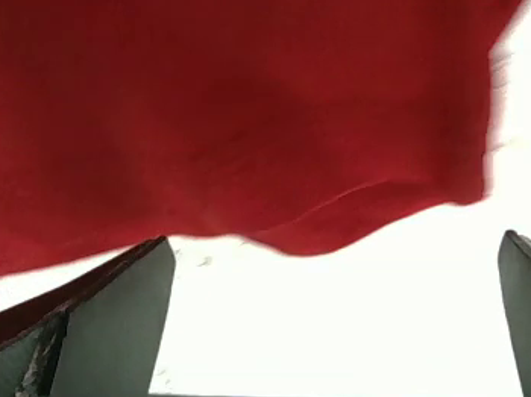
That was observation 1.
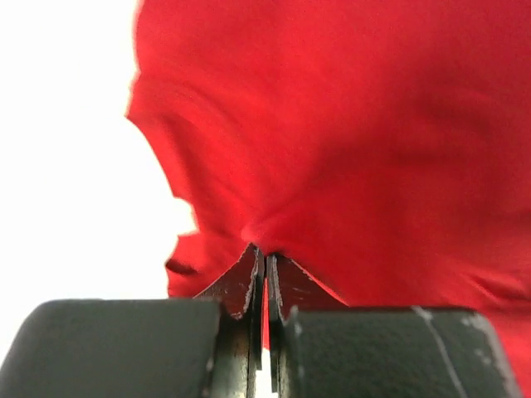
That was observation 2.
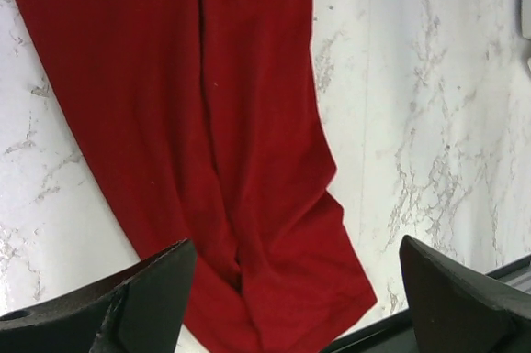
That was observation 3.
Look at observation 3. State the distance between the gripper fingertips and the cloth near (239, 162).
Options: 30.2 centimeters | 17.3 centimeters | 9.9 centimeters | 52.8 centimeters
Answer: 17.3 centimeters
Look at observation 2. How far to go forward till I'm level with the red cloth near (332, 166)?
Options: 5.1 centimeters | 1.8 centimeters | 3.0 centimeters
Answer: 5.1 centimeters
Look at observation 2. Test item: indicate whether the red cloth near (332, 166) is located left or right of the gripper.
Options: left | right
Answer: right
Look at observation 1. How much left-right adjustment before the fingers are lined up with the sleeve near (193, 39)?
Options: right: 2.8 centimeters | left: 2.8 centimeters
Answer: left: 2.8 centimeters
